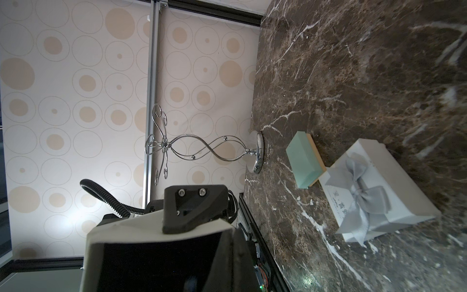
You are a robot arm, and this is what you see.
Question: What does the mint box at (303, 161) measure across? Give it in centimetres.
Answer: 5 centimetres

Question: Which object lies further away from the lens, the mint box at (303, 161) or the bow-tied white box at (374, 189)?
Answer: the mint box

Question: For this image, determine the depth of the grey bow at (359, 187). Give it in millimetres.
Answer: 159 millimetres

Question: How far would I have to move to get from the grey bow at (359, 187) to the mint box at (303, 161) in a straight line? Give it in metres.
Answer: 0.11 metres

